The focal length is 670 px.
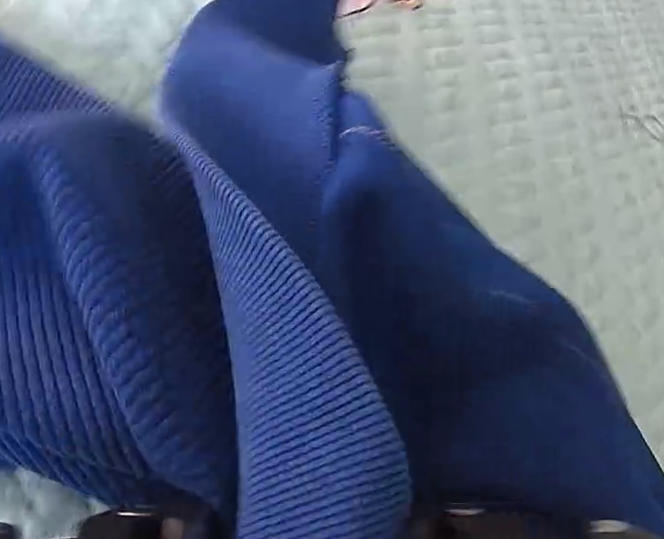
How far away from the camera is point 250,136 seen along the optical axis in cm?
15.9

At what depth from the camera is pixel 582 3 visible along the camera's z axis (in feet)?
1.793

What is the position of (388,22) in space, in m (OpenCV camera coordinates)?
(0.033, -0.143, 0.367)

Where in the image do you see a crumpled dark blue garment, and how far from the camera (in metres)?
[21,270], 0.141 metres

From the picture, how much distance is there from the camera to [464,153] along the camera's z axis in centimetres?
32.6

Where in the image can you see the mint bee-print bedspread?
(578, 117)

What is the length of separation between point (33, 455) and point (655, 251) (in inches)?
13.74

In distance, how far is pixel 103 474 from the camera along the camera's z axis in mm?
131

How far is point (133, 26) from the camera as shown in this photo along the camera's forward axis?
27.8 centimetres

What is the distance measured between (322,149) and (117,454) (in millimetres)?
83

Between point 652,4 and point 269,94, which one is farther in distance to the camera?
point 652,4

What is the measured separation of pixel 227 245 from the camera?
0.416ft

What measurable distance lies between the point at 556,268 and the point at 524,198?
0.041m

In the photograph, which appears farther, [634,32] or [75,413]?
[634,32]

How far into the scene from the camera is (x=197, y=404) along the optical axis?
5.00 inches

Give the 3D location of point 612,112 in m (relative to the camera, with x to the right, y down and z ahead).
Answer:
(0.199, -0.113, 0.438)

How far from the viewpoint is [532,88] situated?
1.310ft

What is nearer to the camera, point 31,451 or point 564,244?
point 31,451

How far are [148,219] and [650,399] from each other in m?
0.254
